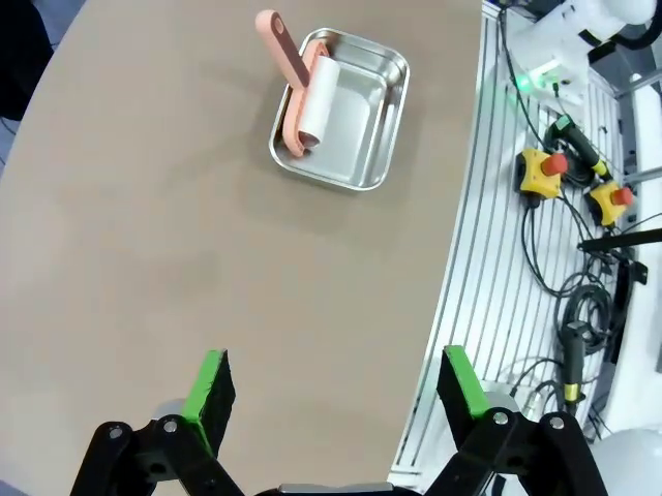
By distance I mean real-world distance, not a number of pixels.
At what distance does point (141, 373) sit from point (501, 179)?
0.664 metres

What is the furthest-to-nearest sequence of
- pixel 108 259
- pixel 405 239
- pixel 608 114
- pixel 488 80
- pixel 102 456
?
pixel 608 114 > pixel 488 80 > pixel 405 239 > pixel 108 259 > pixel 102 456

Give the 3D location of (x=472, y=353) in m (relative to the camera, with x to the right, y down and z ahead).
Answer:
(0.252, 0.176, 0.615)

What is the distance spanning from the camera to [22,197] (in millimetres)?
355

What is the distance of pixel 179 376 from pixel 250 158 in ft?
0.860

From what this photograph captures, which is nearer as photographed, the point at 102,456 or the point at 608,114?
the point at 102,456

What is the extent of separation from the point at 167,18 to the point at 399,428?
2.029ft

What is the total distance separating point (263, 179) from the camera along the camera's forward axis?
41.6cm

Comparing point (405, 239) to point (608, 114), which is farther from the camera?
point (608, 114)

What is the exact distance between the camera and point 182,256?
39.5cm

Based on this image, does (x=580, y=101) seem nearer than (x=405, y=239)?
No

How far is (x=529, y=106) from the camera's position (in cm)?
67.3

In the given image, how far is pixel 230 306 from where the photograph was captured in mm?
402

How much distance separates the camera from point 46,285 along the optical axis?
35.8 cm

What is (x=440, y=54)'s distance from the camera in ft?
1.551

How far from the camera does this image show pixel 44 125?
0.364 m

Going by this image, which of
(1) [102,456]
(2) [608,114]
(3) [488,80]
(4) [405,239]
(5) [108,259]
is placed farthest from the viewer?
(2) [608,114]

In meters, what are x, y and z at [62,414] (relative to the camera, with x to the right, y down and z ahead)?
(-0.331, 0.200, 0.351)

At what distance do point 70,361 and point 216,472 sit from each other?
40.3 centimetres

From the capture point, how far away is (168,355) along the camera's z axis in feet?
1.262

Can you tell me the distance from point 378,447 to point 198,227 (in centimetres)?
34.2

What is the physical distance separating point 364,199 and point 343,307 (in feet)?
0.420

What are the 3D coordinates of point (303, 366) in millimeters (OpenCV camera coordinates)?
(-29, 128, 413)
